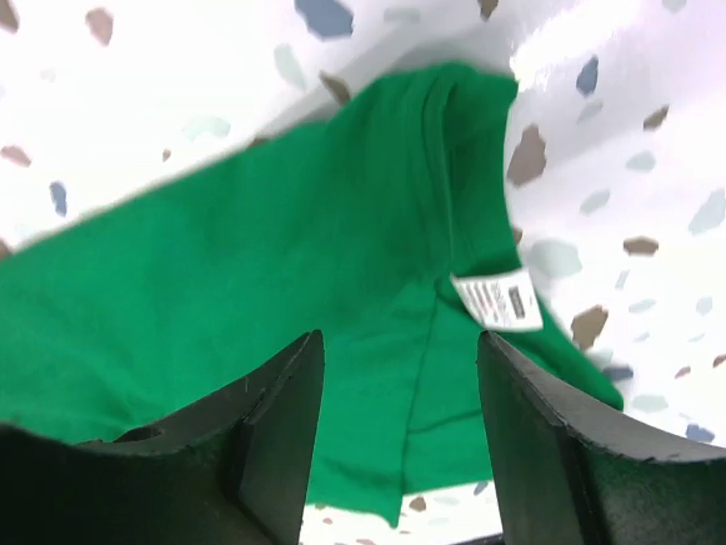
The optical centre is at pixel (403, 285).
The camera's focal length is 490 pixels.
To reach the white label, what x, y, z offset in centimeters should be added to the fingertip position? Axes are the camera's: x right, y down, z forward. Answer: (4.1, -1.2, 5.6)
